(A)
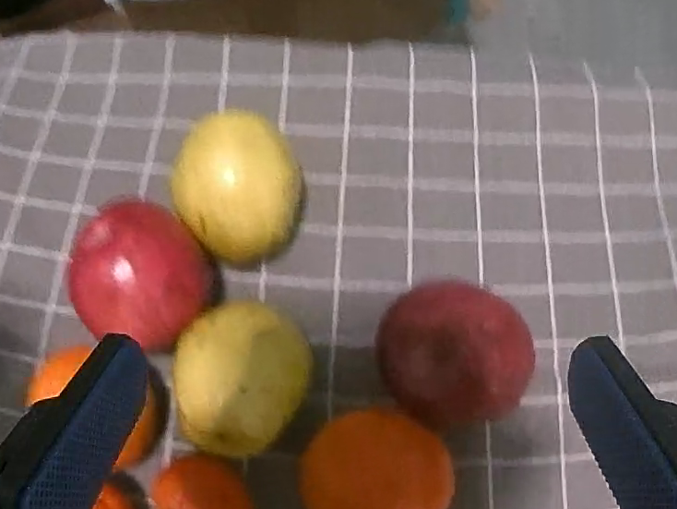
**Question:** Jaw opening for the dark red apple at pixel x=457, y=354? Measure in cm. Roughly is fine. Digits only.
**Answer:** 7

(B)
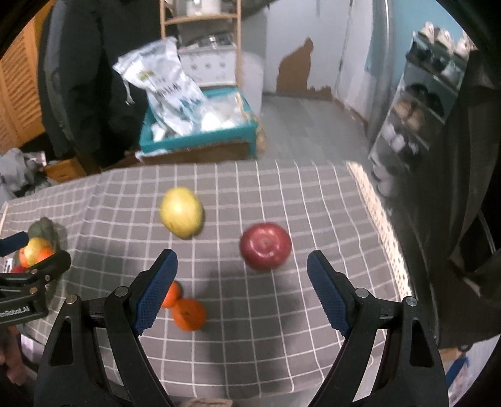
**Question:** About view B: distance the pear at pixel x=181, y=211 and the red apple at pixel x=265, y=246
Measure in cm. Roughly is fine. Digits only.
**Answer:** 13

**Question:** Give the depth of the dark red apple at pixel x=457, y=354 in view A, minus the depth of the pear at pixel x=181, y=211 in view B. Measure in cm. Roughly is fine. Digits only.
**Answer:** -4

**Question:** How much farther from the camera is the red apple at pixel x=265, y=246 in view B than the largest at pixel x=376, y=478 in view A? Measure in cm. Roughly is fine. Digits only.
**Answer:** 4

